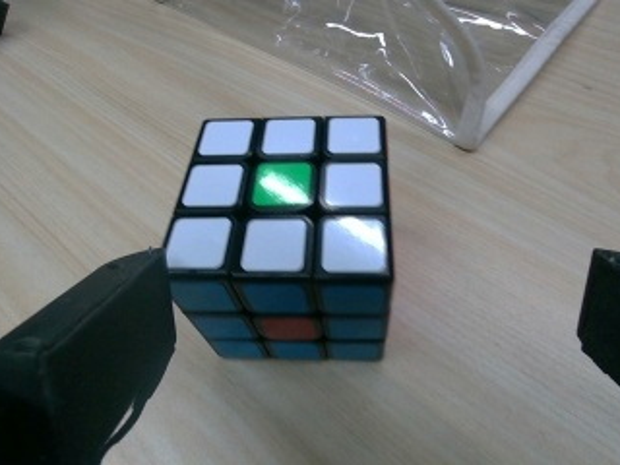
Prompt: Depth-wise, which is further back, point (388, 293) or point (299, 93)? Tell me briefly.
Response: It would be point (299, 93).

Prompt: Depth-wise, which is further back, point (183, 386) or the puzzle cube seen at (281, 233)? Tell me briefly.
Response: It would be point (183, 386).

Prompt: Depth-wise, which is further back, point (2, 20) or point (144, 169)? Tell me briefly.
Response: It would be point (2, 20).

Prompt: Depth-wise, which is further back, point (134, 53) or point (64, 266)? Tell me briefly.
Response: It would be point (134, 53).

